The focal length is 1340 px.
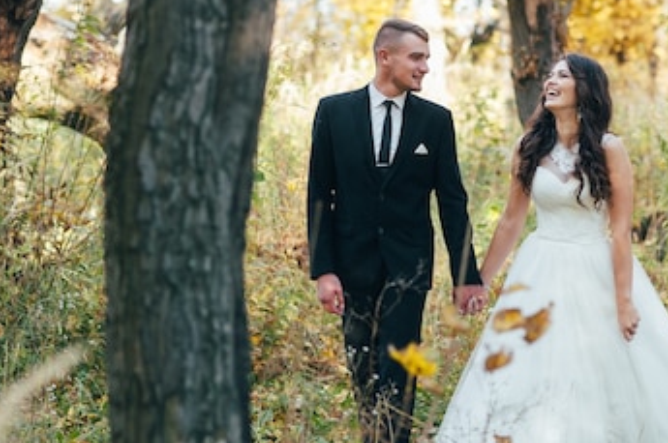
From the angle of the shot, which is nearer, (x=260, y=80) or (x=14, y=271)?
(x=260, y=80)

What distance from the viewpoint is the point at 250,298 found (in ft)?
25.4

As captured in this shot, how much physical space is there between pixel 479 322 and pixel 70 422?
7.78ft

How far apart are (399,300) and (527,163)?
1.02 m

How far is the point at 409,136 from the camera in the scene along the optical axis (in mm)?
5482

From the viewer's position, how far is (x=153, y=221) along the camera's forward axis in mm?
3166

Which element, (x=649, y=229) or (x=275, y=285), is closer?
(x=275, y=285)

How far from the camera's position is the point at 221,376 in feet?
10.6

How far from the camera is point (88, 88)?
859 centimetres

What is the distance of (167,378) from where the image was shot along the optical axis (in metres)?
3.19

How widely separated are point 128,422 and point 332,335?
189 inches

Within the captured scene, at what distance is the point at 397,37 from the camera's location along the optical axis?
5.38 m

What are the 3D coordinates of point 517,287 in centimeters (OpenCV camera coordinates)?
(72, 26, 525)

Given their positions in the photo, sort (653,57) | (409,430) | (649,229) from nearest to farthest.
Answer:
1. (409,430)
2. (649,229)
3. (653,57)

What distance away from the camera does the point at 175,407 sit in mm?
3195

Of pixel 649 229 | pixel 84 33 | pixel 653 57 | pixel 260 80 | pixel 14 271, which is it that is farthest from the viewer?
pixel 653 57

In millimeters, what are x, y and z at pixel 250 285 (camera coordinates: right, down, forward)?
(-499, 382, 8048)

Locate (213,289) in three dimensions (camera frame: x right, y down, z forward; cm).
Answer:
(-29, 16, 321)

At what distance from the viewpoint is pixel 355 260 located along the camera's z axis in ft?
18.0

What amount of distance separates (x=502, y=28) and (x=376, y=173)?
19806mm

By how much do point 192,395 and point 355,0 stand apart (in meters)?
34.4

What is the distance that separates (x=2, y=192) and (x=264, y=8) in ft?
14.1

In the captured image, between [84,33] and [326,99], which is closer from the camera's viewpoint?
[326,99]
